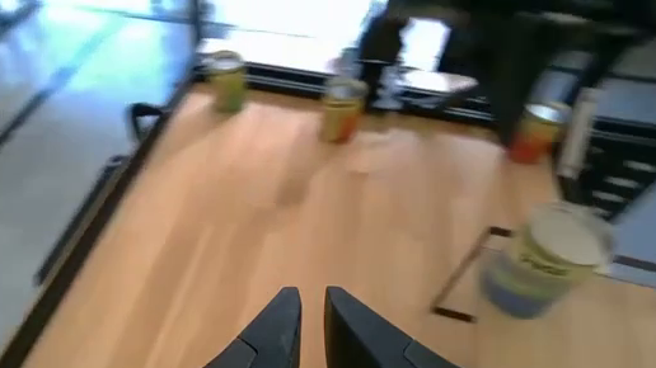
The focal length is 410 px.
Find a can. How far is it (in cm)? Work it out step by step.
Location: (556, 251)
Endpoints: (492, 301), (595, 217)
Apparent size = √((595 − 492)² + (301 − 217)²) = 133 px
Physical size ≈ 11.3 cm
Distance = focal length × physical size ÷ apparent size = 410 × 11.3 ÷ 133 = 34.8 cm
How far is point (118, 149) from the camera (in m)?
1.965
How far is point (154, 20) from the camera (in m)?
2.771
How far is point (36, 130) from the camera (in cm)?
203.5
